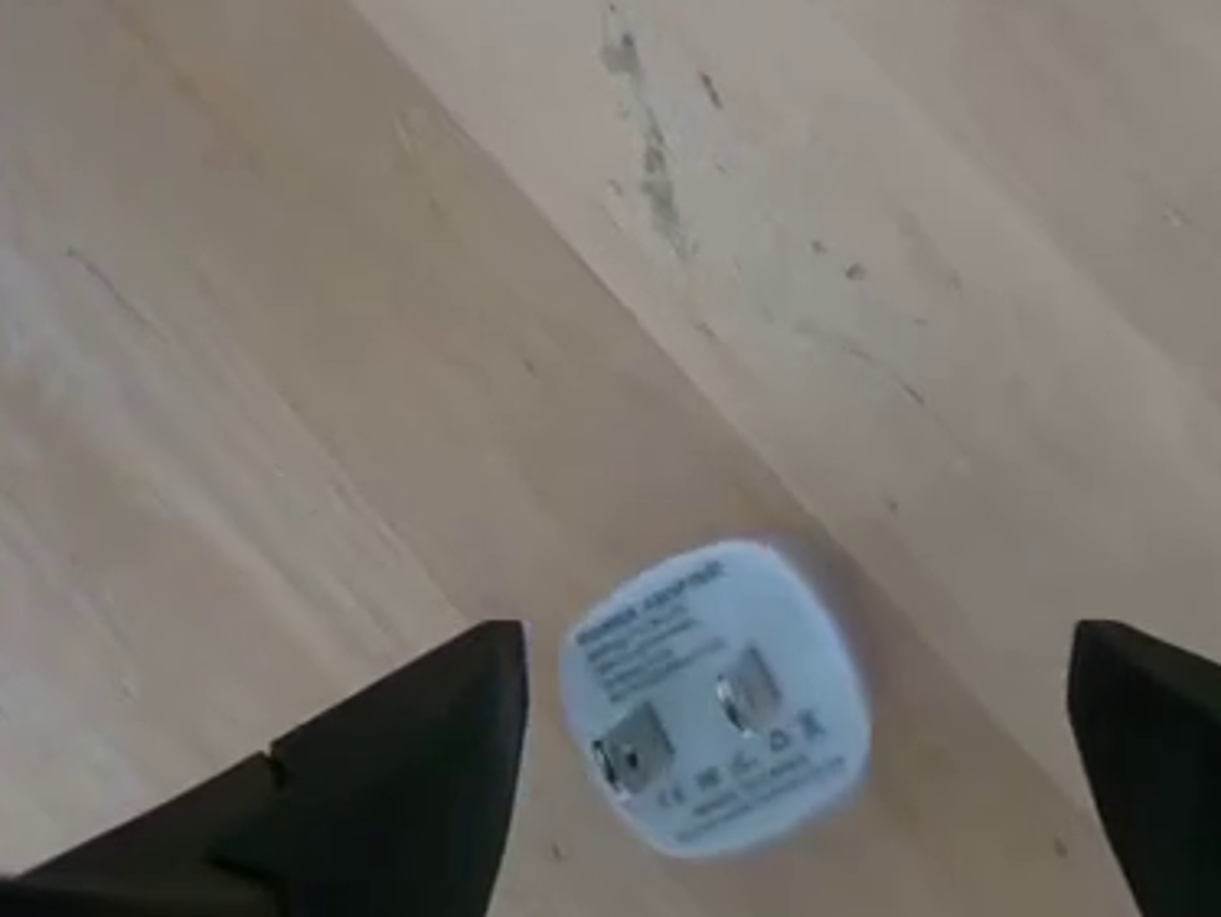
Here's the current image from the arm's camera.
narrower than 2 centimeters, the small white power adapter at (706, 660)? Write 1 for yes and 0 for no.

0

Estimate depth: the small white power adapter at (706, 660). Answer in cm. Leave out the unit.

10.9

